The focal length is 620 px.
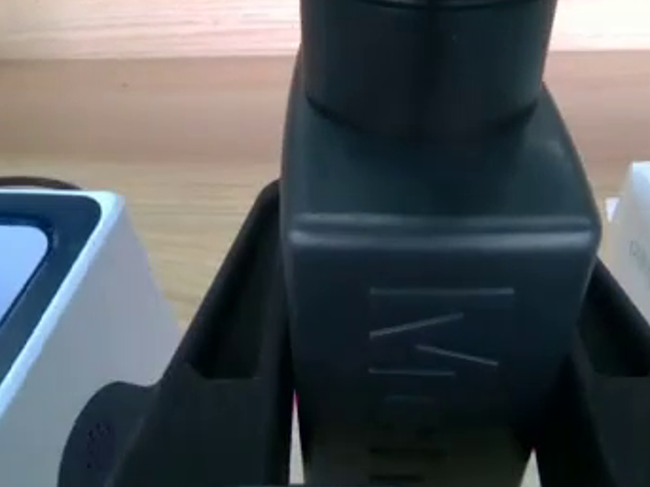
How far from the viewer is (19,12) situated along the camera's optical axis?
1.473 feet

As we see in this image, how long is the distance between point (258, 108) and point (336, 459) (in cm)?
30.7

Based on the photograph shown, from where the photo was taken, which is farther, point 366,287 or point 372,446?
point 372,446

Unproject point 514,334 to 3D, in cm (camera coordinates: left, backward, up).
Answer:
(-2.3, -7.4, -1.1)

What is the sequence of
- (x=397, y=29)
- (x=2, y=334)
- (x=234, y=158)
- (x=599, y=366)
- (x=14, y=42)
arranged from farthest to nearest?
(x=14, y=42) → (x=234, y=158) → (x=2, y=334) → (x=599, y=366) → (x=397, y=29)

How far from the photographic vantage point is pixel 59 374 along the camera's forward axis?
0.487ft

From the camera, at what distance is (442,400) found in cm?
8.3

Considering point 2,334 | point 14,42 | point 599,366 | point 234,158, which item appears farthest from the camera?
point 14,42

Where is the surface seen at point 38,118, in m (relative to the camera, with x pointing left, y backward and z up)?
(0.178, -0.389, 0.078)

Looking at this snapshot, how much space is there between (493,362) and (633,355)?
0.02 m

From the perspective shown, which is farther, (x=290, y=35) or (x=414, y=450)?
(x=290, y=35)

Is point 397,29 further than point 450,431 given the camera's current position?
No

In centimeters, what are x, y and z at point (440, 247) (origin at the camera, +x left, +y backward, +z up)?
(-1.2, -6.6, 0.0)

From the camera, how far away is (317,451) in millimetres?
93

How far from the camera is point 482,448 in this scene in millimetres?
90

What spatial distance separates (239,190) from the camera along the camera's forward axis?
0.31 m

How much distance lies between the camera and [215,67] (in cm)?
42.7

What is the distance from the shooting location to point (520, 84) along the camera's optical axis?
0.07 m

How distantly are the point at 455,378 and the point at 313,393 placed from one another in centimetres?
1.9

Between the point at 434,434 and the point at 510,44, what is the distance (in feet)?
0.18

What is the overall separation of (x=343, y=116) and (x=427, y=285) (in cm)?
2.3

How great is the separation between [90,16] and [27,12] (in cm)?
4.8

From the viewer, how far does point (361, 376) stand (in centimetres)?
8.0
